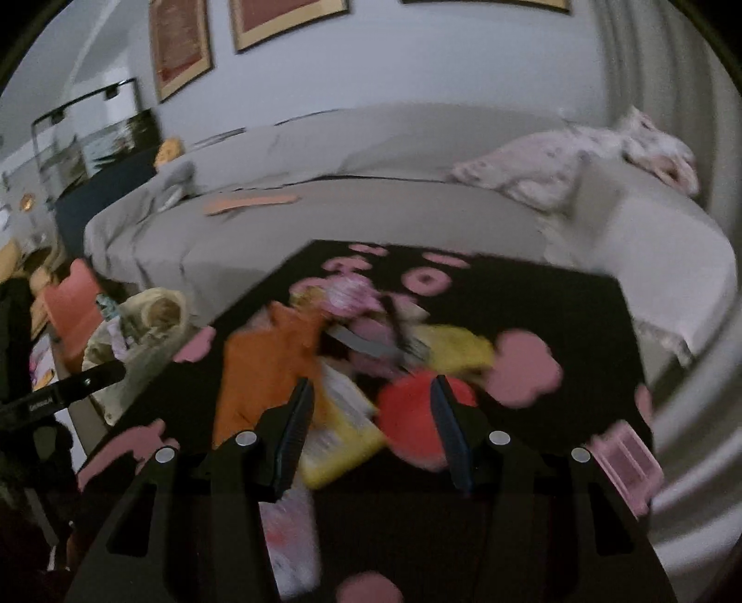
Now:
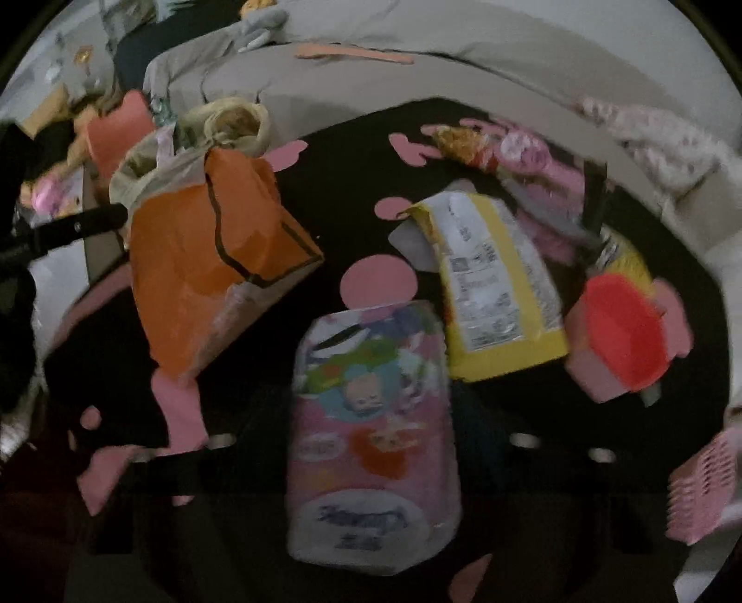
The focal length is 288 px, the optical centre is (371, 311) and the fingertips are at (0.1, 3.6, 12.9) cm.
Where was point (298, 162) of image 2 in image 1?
[210, 350]
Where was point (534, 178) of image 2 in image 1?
[360, 315]
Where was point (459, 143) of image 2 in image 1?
[306, 304]
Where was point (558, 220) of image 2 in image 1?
[377, 346]
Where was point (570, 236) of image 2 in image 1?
[384, 356]
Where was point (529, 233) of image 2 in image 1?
[358, 363]
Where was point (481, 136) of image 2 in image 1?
[322, 290]
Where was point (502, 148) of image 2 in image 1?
[333, 299]
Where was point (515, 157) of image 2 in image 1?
[343, 303]
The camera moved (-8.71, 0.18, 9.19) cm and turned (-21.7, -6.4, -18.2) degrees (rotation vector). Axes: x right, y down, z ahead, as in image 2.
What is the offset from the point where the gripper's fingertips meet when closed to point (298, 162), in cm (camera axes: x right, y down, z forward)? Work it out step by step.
In image 1: (210, 350)
Lens distortion: too large to triangulate
Depth by eye ≈ 23.9 cm
Right of the camera ≈ -6.9 cm
Down from the camera ≈ -14.1 cm
From the fingertips = (right, down, depth) - fingertips = (-6.9, -14.1, 23.9) - (0.1, 3.6, 12.9) = (-7.0, -17.7, 11.0) cm
If I closed now, would that point be between the fingertips? no
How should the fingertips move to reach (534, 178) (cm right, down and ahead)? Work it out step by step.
In image 1: (360, 315)
Lens distortion: too large to triangulate
Depth by eye ≈ 17.5 cm
Right of the camera ≈ 12.4 cm
Down from the camera ≈ -10.1 cm
From the fingertips = (right, down, depth) - fingertips = (12.4, -10.1, 17.5) - (0.1, 3.6, 12.9) = (12.3, -13.7, 4.6) cm
If I closed now, would that point be between the fingertips? no
